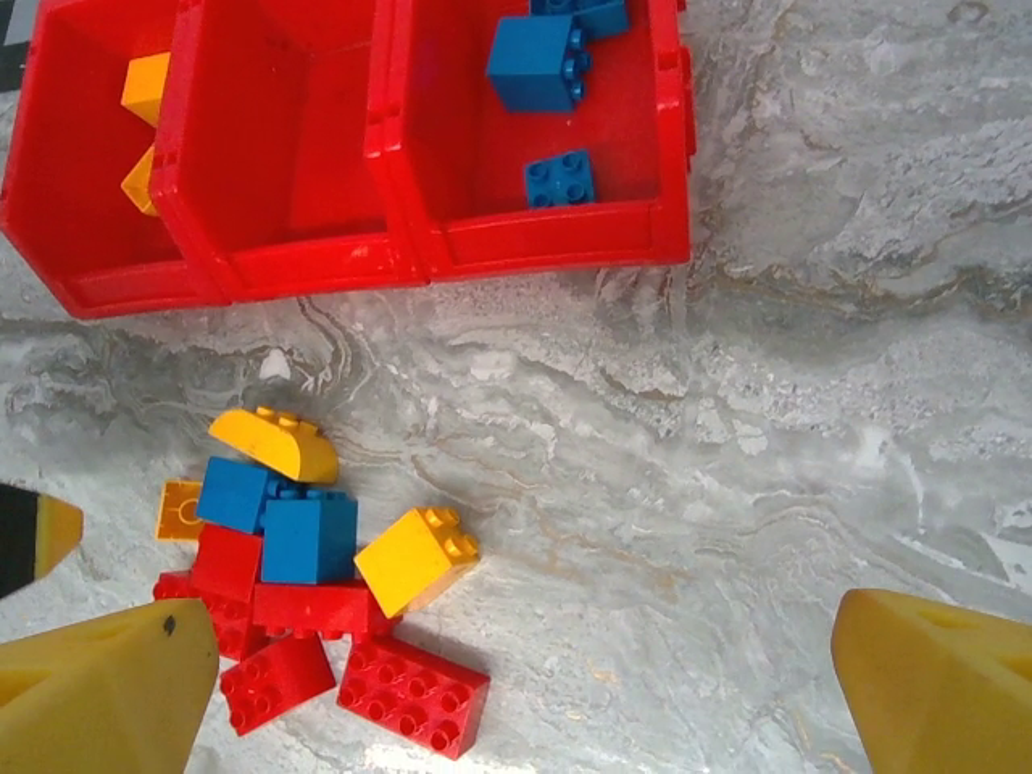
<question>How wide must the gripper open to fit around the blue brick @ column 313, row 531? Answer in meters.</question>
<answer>0.042 m</answer>
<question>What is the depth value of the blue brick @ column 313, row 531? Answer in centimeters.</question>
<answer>29.2 cm</answer>
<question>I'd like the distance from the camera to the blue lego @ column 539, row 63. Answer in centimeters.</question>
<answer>29.6 cm</answer>
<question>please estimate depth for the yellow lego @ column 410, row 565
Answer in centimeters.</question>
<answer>27.3 cm</answer>
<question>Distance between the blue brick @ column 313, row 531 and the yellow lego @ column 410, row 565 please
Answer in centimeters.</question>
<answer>5.3 cm</answer>
